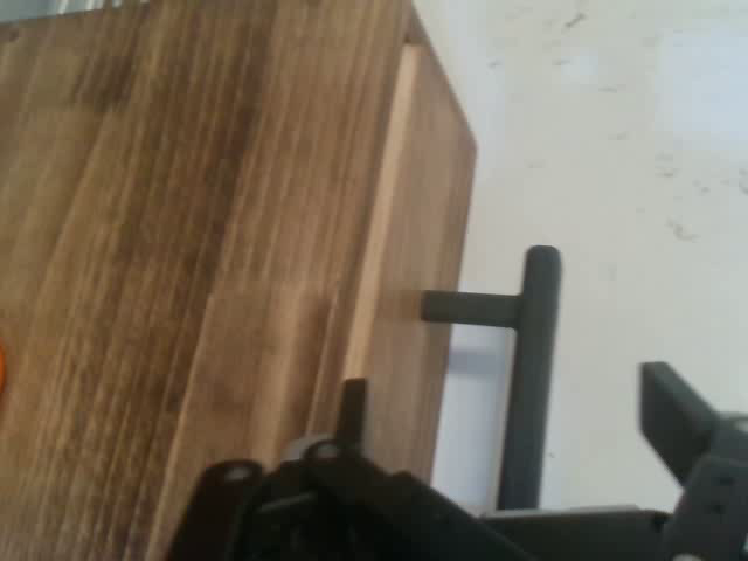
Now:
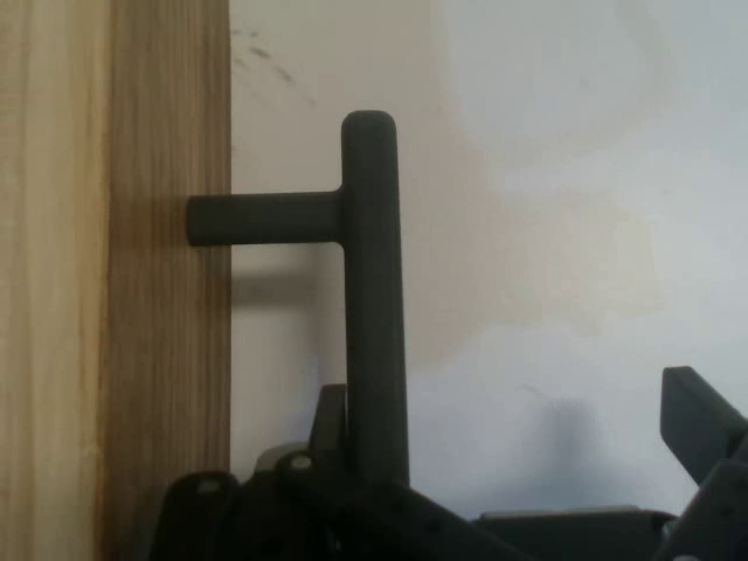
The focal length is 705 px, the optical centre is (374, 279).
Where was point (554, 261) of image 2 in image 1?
out of view
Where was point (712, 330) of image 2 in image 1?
out of view
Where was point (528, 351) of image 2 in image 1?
out of view
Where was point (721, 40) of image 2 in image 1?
out of view
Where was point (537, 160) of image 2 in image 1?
out of view
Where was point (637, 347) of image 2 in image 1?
out of view
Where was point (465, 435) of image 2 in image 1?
out of view
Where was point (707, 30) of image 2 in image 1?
out of view
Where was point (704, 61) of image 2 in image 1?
out of view
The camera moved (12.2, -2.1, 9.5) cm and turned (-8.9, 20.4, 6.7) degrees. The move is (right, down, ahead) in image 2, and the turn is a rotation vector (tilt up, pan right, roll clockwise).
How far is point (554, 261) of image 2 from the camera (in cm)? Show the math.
Same point in image 1: out of view, so can't triangulate
Depth by eye ≈ 24.6 cm
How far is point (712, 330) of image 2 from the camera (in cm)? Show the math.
Same point in image 1: out of view, so can't triangulate
Depth by eye ≈ 24.2 cm
